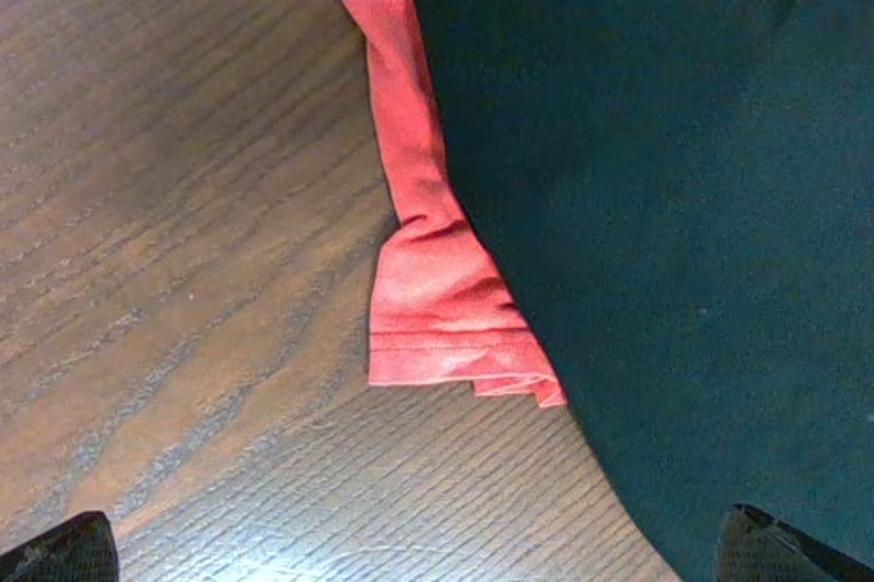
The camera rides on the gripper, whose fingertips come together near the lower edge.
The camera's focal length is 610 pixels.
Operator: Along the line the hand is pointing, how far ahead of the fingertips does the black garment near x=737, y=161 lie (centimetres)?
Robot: 17.6
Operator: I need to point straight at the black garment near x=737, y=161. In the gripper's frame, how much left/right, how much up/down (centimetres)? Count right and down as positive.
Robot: (12.8, -3.5)
